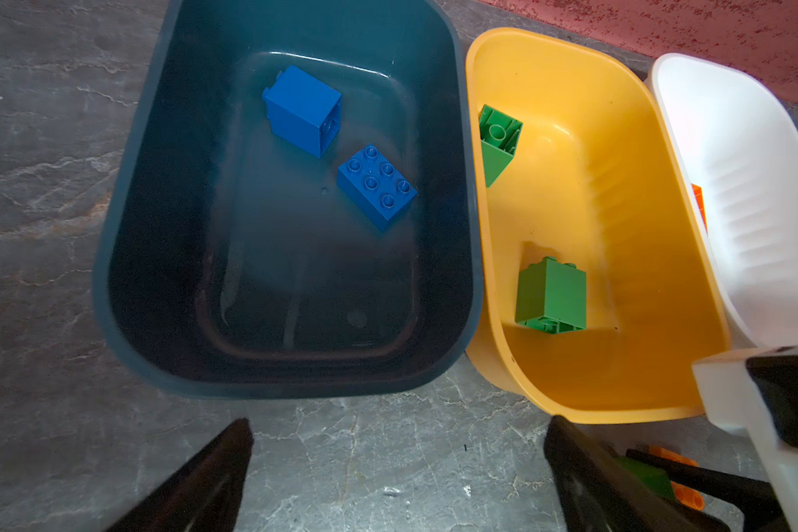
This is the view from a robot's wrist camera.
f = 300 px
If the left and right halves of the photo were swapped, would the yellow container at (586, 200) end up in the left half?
yes
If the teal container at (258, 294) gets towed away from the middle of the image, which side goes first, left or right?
left
